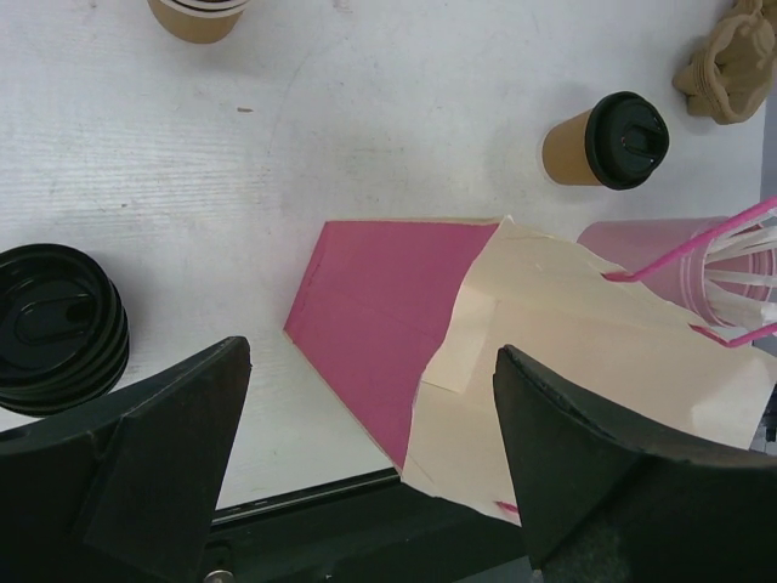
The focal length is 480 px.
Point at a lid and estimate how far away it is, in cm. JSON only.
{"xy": [627, 134], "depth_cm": 43.1}
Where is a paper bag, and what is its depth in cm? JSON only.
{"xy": [406, 309], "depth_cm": 22.5}
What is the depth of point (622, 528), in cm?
6.7
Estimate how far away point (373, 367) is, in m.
0.23
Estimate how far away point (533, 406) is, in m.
0.11
